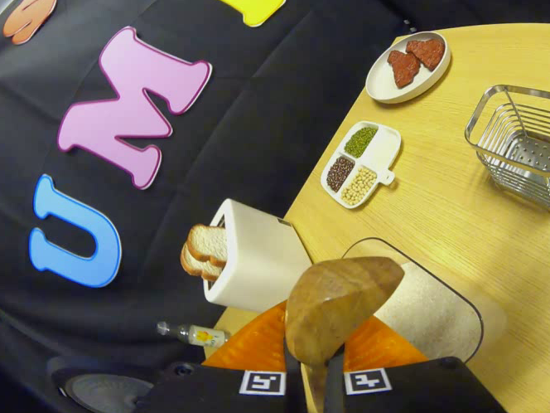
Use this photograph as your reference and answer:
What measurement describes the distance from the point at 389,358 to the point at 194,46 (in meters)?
0.682

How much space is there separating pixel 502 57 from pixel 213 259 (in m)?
0.554

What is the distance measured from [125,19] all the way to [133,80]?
206 millimetres

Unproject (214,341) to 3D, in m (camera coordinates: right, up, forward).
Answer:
(-0.158, -0.370, 0.557)

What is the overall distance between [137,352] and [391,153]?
96.6cm

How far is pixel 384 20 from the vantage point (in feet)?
1.922

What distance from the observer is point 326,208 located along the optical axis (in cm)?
47.8

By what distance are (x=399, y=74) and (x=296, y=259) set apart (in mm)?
420

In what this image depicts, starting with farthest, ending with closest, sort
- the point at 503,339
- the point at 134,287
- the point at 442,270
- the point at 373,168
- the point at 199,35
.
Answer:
the point at 134,287 > the point at 199,35 > the point at 373,168 > the point at 442,270 > the point at 503,339

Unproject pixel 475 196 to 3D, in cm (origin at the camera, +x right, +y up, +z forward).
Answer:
(21.8, 0.8, 23.2)

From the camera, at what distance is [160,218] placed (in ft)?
2.001

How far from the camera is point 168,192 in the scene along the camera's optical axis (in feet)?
1.963

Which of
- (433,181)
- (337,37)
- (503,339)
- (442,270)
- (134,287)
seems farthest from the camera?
(134,287)

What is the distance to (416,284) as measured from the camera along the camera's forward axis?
24.9cm

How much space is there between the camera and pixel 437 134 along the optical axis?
1.000 ft

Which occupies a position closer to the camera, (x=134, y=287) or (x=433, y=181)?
(x=433, y=181)

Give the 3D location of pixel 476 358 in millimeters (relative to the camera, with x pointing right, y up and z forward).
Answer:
(179, -174, 155)

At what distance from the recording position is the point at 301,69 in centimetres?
58.4

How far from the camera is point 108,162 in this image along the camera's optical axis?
1.745 ft

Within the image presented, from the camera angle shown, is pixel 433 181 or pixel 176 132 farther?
pixel 176 132

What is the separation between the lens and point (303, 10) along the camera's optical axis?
52.3 centimetres

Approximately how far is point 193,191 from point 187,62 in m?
0.345

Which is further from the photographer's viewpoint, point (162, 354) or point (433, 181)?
point (162, 354)
